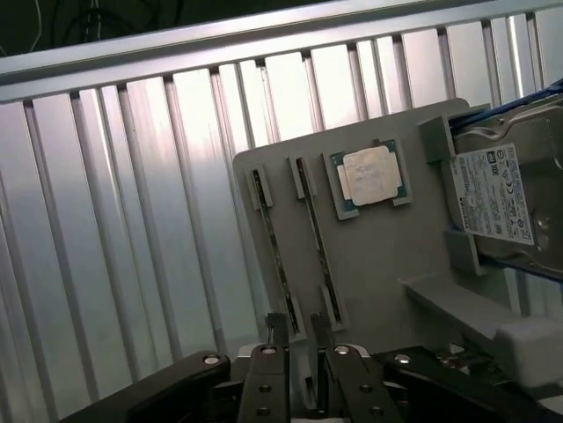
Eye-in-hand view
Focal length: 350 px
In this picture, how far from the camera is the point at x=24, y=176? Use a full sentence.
The camera is separated from the point at x=24, y=176 by 29.3 centimetres.

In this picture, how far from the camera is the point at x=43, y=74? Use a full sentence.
The camera is separated from the point at x=43, y=74 by 28.9 centimetres.

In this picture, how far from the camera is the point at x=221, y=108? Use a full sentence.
The camera is separated from the point at x=221, y=108 by 29.9 centimetres.

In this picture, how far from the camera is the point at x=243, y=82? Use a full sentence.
The camera is separated from the point at x=243, y=82 by 29.5 centimetres.

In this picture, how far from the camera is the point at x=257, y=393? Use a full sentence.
The camera is separated from the point at x=257, y=393 by 8.2 centimetres.

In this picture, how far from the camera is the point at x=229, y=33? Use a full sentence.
The camera is separated from the point at x=229, y=33 by 29.0 centimetres.

